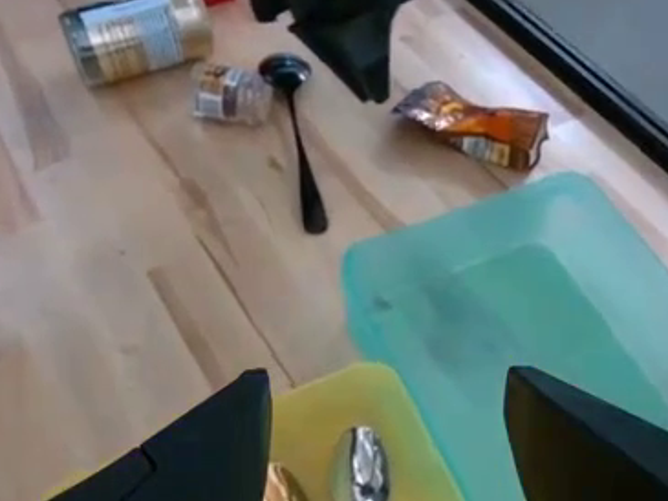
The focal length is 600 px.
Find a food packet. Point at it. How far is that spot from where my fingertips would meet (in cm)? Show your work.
Where the fingertips would meet: pixel (403, 400), depth ≈ 10.9 cm
Food packet: pixel (496, 132), depth ≈ 46.8 cm
Ahead = object depth - fingertip depth = 46.8 - 10.9 = 35.9 cm
Right of the fingertips ≈ 10.9 cm
Down from the fingertips ≈ -15.0 cm
Total distance = √(ahead² + right² + down²) = √(35.9² + 10.9² + (-15.0)²) = 40.4 cm
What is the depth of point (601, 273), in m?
0.419
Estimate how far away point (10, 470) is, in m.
0.341
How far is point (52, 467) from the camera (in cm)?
34.3
